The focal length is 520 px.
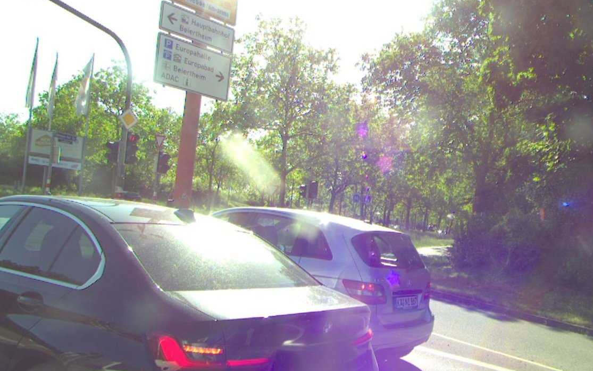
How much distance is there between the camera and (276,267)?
3.35 m

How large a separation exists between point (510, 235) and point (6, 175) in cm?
6492

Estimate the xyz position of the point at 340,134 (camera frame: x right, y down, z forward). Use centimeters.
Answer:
(296, -322, 3506)

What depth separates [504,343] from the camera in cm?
799

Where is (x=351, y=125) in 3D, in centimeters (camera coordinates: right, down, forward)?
(365, -372, 3456)

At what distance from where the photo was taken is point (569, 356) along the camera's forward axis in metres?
7.51

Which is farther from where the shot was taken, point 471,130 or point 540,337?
point 471,130

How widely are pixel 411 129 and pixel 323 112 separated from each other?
673cm

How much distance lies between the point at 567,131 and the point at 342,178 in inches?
1490

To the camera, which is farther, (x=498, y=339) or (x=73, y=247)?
(x=498, y=339)

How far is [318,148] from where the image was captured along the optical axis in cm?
3304

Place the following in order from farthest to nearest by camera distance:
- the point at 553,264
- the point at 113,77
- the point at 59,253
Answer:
the point at 113,77 > the point at 553,264 > the point at 59,253

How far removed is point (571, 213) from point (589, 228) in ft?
4.24

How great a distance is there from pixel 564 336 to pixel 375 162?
869 inches

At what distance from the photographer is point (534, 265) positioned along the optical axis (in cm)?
1469

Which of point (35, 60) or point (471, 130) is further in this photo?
point (35, 60)

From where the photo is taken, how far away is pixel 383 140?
2967cm

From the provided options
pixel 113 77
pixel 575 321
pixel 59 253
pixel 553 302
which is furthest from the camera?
pixel 113 77

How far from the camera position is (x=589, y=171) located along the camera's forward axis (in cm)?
1197

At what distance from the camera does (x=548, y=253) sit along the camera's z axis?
1517 centimetres

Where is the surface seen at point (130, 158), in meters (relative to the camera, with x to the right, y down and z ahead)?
(-4.21, -0.64, 14.34)

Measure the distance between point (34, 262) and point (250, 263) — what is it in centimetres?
142

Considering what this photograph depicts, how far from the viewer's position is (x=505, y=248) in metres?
15.3
